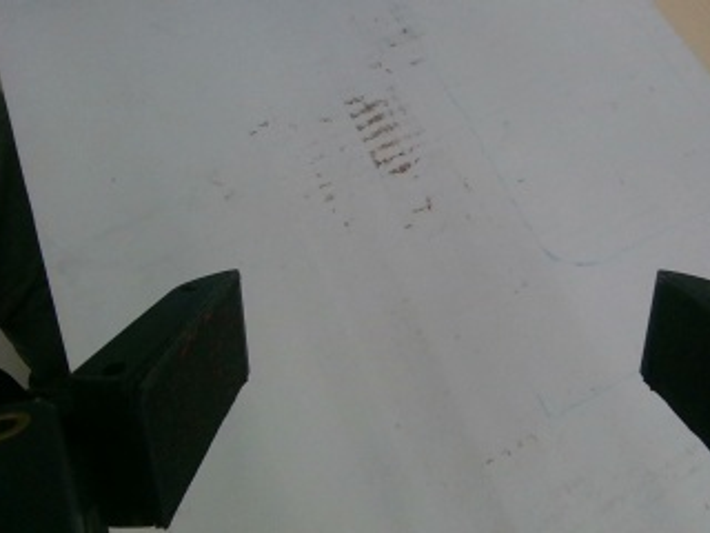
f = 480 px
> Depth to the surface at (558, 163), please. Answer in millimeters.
338 millimeters.
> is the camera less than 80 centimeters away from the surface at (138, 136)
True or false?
True.
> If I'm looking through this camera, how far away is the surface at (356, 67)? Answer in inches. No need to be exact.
15 inches.
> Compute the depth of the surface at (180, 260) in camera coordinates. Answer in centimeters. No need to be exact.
32 centimeters.
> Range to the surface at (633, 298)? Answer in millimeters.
304 millimeters.
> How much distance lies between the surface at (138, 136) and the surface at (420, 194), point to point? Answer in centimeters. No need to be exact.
20 centimeters.
